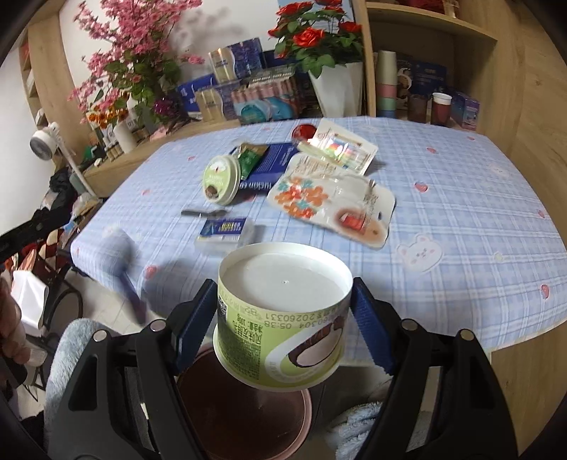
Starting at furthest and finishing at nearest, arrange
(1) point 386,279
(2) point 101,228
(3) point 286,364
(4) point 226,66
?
1. (4) point 226,66
2. (2) point 101,228
3. (1) point 386,279
4. (3) point 286,364

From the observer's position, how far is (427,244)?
0.237 metres

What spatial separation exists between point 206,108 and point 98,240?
703 millimetres

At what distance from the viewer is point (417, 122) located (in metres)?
0.544

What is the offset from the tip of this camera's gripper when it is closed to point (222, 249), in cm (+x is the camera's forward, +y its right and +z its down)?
(14.8, -8.1, -0.8)

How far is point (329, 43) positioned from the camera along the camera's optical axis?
1.331 ft

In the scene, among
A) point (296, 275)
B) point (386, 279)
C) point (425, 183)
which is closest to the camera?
point (296, 275)

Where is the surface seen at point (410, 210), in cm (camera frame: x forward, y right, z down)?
(28.2, 18.5, -2.4)

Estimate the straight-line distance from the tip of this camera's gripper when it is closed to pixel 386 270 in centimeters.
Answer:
15.4

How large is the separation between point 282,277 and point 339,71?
592 millimetres

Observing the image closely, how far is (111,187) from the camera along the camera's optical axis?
1125 mm

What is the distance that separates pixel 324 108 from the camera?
603mm

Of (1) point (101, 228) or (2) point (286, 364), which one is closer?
(2) point (286, 364)

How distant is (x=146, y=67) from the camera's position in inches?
26.73

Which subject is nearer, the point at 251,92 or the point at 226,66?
the point at 251,92

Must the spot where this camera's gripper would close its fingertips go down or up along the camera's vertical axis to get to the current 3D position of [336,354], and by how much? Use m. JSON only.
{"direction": "down", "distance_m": 0.033}

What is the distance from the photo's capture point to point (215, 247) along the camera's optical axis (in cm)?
27.9

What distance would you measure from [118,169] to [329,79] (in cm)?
117.9

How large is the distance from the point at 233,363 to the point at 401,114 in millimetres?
811

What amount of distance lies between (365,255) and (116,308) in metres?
1.165

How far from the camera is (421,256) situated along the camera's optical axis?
0.752 feet

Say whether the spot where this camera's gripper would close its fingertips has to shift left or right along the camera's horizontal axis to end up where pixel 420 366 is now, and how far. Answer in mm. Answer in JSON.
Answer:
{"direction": "right", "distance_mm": 43}

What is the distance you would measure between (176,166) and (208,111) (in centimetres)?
43.8

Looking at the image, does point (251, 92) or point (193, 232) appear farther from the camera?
point (251, 92)

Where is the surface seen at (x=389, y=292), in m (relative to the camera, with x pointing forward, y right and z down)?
(0.210, 0.114, 0.071)

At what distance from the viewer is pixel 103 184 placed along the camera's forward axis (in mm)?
1124

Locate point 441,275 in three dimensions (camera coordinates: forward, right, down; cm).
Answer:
(20.5, 18.6, 5.7)
